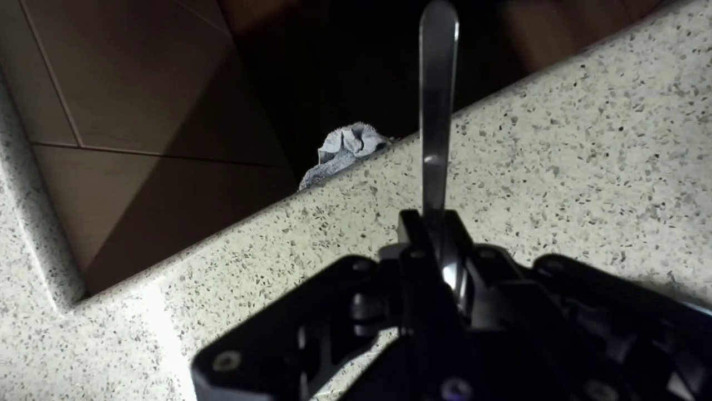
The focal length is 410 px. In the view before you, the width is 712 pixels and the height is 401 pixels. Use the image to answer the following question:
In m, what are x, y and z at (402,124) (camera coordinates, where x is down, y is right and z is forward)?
(-0.211, 0.120, 1.118)

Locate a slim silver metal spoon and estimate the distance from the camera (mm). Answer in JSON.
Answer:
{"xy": [437, 112], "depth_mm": 144}

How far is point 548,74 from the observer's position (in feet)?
0.873

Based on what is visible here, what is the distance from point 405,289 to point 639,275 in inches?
8.89

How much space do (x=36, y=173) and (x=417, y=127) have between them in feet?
2.836

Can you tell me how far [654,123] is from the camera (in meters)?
0.251

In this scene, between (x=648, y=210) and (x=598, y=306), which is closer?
(x=598, y=306)

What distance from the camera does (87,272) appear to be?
420 millimetres

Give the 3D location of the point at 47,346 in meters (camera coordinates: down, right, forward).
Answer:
(0.134, -0.287, 0.378)

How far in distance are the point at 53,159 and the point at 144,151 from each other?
0.150m

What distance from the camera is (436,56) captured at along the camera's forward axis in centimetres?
13.6

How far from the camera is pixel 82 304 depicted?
14.66 inches

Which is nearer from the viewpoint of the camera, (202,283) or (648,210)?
(648,210)

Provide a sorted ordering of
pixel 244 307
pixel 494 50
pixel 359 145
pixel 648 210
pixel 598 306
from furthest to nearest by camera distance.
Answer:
pixel 494 50
pixel 359 145
pixel 244 307
pixel 648 210
pixel 598 306

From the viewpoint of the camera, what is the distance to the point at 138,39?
27.60 inches

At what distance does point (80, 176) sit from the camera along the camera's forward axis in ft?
1.549

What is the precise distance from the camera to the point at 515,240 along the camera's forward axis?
0.274 metres

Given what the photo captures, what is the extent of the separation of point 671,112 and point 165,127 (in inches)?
25.98
